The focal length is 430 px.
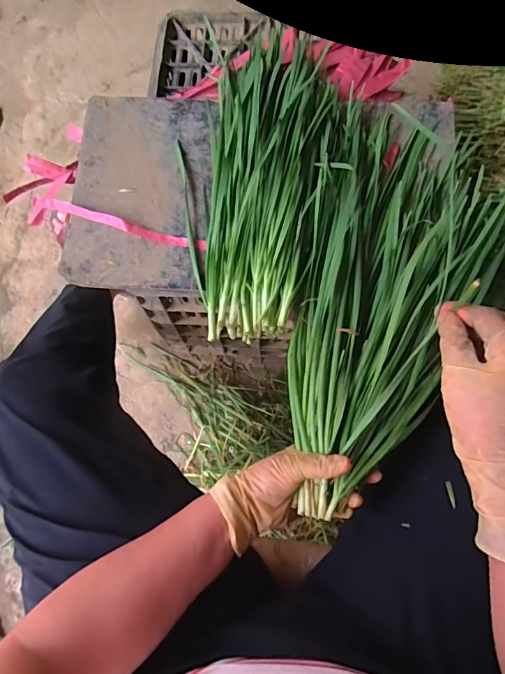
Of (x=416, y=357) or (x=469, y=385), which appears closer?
(x=469, y=385)

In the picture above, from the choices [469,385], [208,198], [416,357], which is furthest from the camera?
[208,198]

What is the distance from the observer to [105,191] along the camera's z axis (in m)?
0.522

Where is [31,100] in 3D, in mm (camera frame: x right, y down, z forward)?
(-507, -544, 991)

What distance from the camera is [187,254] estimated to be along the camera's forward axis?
19.70 inches

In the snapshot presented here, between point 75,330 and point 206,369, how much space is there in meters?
0.276

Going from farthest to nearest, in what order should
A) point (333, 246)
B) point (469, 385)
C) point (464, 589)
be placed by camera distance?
point (333, 246) → point (464, 589) → point (469, 385)

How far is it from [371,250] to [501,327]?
0.696ft

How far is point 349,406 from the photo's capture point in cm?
40.8

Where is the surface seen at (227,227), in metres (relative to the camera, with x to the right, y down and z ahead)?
(-0.029, -0.123, 0.486)

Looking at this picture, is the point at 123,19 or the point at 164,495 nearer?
the point at 164,495

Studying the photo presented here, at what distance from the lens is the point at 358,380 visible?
41.7cm

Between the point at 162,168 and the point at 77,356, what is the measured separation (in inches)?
9.80

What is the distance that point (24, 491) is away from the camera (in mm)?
392

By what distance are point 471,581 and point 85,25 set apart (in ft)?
4.346

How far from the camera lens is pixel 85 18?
105.7 centimetres

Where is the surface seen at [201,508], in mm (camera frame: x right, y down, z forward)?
(-44, 150, 379)

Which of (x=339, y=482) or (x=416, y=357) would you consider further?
(x=416, y=357)

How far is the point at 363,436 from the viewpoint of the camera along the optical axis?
401 mm

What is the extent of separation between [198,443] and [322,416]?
1.216ft

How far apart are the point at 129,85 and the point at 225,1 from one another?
0.316 metres

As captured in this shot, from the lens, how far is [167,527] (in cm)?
36.7

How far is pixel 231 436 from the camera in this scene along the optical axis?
71.1cm
